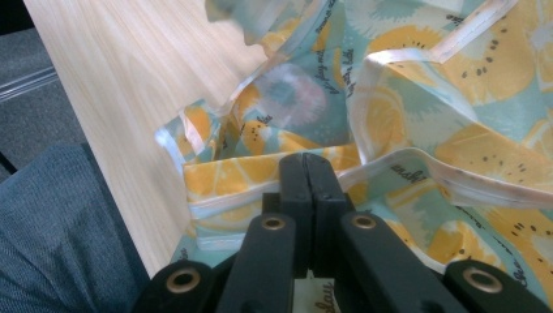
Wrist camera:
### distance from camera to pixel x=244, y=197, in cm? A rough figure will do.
11 cm or so.

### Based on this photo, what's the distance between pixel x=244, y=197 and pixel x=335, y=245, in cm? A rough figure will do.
Looks like 5 cm.

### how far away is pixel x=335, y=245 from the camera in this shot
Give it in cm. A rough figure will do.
It's 7 cm away.

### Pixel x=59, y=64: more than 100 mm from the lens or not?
Yes

